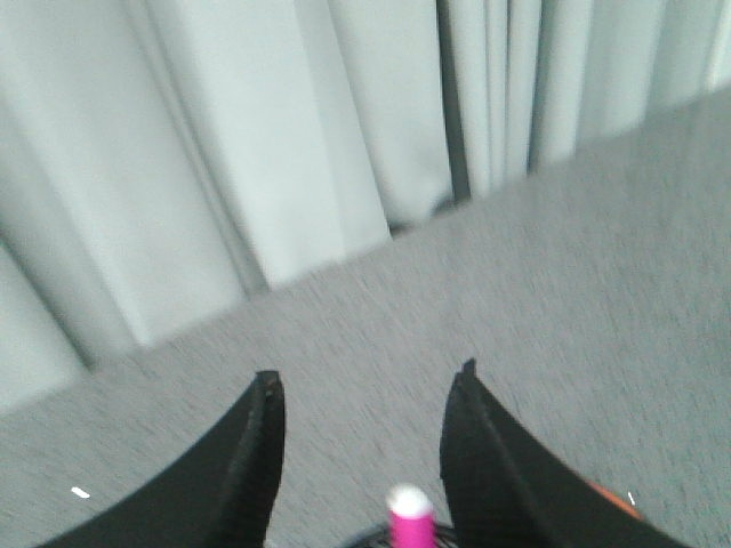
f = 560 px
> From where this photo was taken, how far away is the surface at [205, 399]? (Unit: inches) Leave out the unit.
15.5
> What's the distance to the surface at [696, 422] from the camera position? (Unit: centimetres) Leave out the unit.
34.6
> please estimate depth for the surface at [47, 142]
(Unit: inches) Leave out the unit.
13.4
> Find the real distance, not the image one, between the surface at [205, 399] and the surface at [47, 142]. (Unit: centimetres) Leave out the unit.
19.4
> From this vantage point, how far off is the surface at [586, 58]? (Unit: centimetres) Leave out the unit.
57.4
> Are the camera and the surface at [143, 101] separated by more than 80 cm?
Nope
